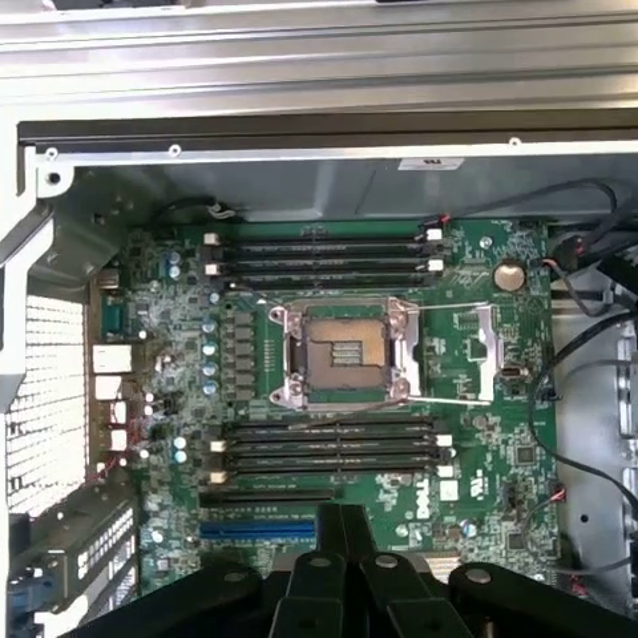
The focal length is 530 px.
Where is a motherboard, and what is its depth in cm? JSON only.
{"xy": [330, 362], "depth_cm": 35.7}
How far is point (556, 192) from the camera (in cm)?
28.6
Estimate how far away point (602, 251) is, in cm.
35.9
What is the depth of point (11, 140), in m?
0.210
